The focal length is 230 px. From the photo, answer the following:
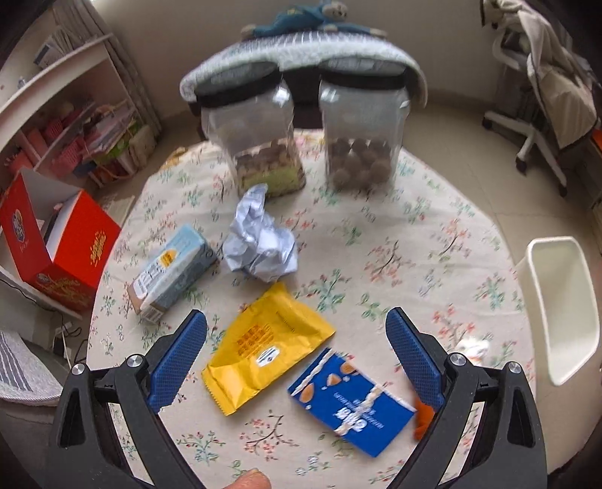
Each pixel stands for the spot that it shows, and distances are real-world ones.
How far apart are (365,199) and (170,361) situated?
0.874ft

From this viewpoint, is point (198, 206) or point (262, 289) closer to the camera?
point (262, 289)

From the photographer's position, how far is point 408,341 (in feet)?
0.28

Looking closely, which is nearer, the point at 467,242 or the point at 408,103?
the point at 408,103

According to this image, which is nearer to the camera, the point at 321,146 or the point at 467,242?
the point at 467,242

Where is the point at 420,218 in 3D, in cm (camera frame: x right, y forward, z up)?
(15.1, 25.3, 3.7)

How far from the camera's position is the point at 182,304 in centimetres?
24.2

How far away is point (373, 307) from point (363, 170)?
0.532ft

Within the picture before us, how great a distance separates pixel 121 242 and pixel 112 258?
34 mm

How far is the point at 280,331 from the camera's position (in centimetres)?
20.8

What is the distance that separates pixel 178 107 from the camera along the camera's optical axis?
3.124 ft

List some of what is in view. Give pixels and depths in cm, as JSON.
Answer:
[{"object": "orange scrap", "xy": [423, 416], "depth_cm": 13.8}, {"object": "table", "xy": [433, 233], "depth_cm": 24.2}]

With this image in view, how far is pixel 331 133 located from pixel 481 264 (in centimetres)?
23.1

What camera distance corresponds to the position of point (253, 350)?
0.20 m

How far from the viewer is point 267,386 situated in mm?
190

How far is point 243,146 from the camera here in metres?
0.22

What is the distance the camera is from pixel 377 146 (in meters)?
0.23

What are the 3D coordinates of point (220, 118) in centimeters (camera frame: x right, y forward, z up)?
(-7.2, 18.8, 12.5)
